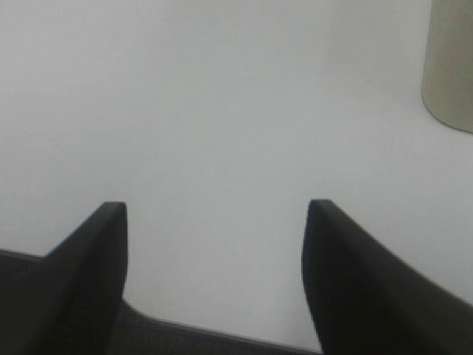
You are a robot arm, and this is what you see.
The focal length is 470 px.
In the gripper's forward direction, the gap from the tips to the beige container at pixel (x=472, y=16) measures 19.8 centimetres.
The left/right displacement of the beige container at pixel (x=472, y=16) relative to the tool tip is 16.8 centimetres to the right.
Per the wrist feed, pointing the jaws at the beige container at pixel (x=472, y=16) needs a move up.
